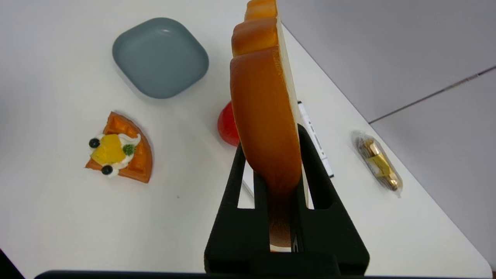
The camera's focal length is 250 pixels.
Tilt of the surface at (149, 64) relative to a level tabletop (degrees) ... 4°
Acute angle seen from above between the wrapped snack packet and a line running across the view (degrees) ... 60°
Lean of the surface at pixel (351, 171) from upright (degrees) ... 90°
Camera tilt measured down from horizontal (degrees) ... 67°
